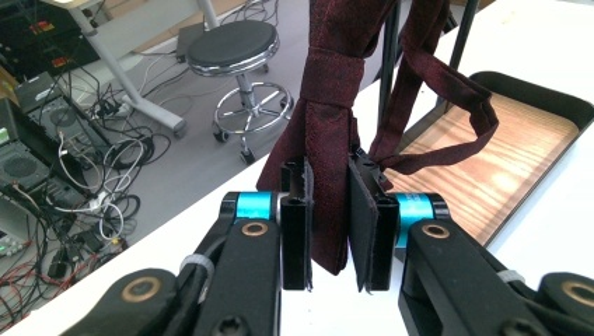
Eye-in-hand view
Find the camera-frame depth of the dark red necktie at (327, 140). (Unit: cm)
approximately 9.2 centimeters
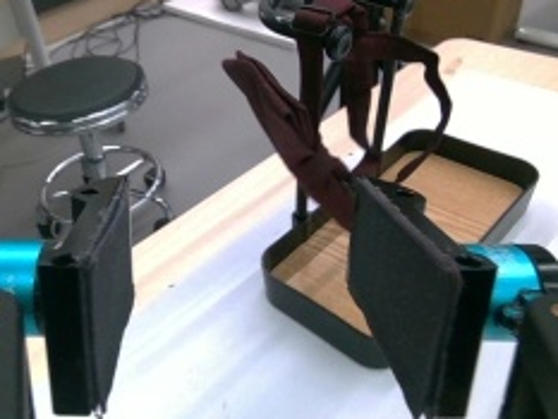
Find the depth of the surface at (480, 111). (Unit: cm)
approximately 51.1 centimeters
